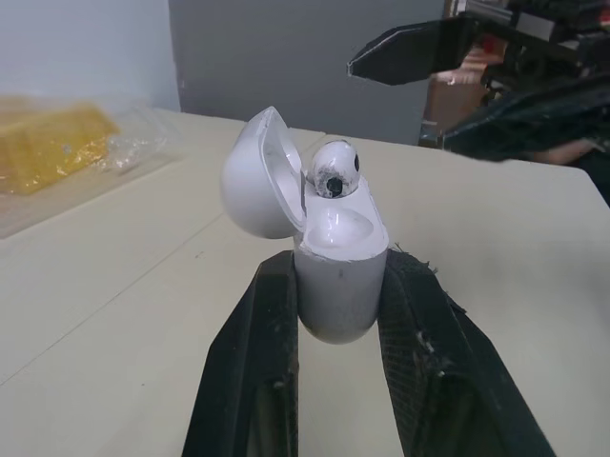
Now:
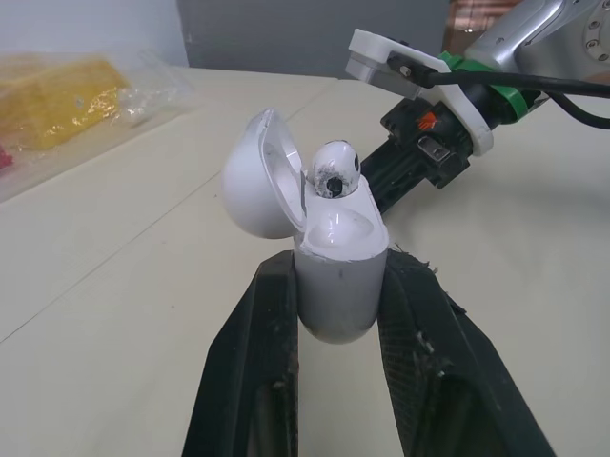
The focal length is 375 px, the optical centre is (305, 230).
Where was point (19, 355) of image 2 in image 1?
out of view
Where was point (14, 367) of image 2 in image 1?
out of view
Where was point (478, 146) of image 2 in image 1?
moved
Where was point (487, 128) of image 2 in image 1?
moved
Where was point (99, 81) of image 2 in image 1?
[88, 130]
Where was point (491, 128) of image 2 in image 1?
moved
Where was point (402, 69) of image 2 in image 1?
moved
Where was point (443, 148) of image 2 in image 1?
moved
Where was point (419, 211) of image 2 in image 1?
hidden
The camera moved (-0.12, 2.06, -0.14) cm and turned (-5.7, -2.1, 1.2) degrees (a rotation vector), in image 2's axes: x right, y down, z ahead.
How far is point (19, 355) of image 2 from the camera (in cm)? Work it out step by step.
In image 1: out of view, so can't triangulate
Depth by eye ≈ 21.0 cm
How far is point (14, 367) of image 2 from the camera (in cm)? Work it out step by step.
In image 1: out of view, so can't triangulate
Depth by eye ≈ 20.4 cm
